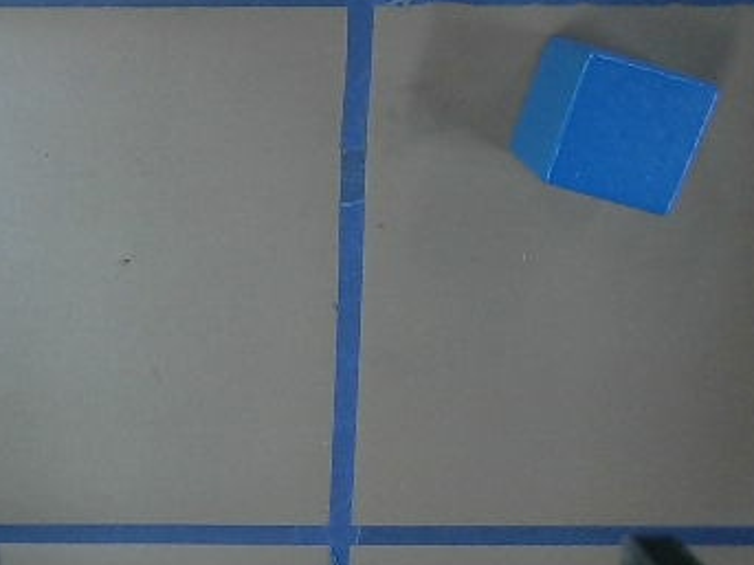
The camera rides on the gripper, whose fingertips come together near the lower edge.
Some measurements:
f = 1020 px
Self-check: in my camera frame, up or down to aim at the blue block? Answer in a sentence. To point right at the blue block, the image-frame shift for the gripper is up.
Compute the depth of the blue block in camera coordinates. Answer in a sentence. The z-distance from the camera to the blue block is 35.6 cm.
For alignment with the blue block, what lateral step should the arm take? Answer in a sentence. Seen from the wrist camera, the blue block is offset from the fingertips by 12.1 cm to the right.
